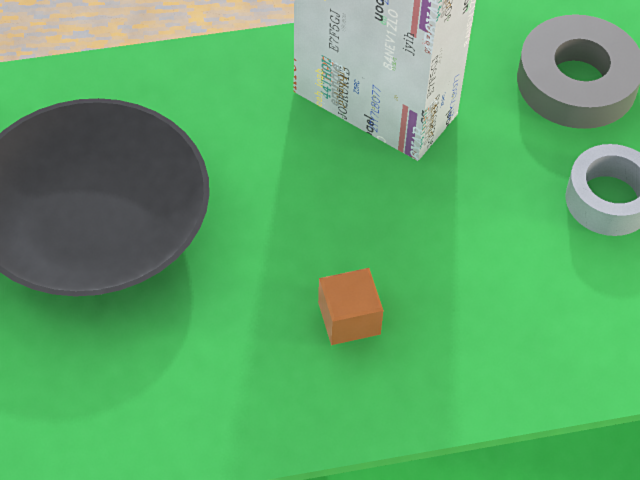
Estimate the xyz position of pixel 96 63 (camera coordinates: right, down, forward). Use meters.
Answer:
(-0.129, -0.102, 0.811)

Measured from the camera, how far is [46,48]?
7.959 ft

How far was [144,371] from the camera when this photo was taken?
0.699m

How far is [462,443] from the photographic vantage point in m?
0.680

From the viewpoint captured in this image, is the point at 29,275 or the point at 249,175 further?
the point at 249,175

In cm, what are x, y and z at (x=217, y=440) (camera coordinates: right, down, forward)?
(-5.0, 9.7, 67.8)

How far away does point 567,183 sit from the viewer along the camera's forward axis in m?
0.769

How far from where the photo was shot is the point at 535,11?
84.0cm

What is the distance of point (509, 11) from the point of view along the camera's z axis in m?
0.840

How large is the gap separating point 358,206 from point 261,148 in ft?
0.216

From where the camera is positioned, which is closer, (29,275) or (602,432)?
(29,275)

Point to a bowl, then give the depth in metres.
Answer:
(96,196), 0.753 metres

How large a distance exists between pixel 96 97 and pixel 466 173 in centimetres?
21.4

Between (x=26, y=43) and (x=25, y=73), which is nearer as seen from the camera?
(x=25, y=73)

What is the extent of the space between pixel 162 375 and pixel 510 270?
19.0 centimetres

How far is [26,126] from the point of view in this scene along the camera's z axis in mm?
754

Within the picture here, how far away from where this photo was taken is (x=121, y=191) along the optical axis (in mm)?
755

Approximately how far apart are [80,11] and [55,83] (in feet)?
5.659
